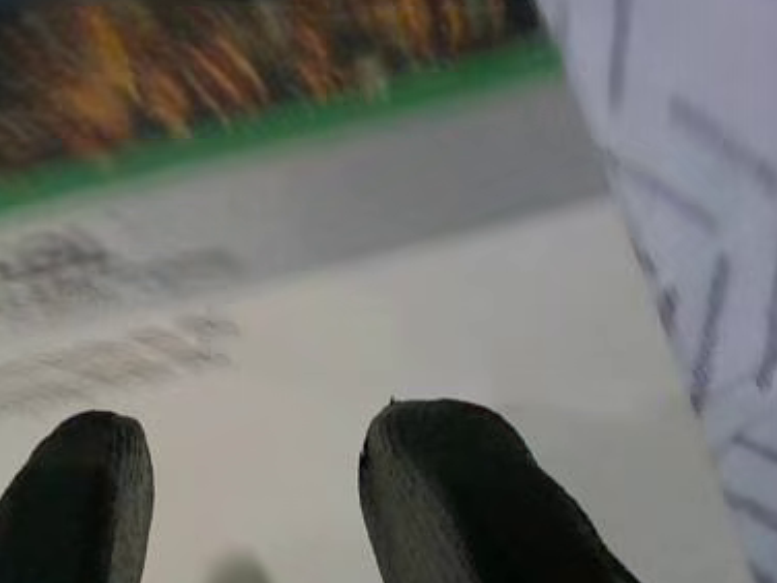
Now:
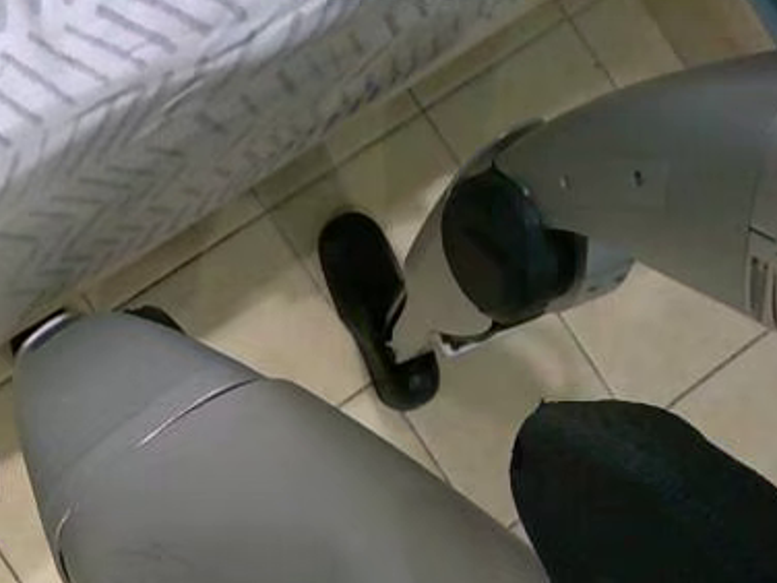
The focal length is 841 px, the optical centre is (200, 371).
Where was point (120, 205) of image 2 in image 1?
out of view
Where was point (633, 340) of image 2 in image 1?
out of view
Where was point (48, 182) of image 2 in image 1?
out of view
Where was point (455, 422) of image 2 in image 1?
out of view
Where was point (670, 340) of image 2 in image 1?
out of view
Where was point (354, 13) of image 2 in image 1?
out of view
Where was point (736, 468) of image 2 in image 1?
on the gripper
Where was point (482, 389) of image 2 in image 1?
out of view
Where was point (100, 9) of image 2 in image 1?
out of view
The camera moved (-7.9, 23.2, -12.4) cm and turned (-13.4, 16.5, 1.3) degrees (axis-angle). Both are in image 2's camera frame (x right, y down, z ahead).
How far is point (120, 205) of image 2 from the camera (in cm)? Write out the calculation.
Match in image 1: out of view, so can't triangulate
Estimated depth ≈ 39.9 cm
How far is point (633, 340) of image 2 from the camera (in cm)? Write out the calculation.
Match in image 1: out of view, so can't triangulate
Estimated depth ≈ 77.8 cm
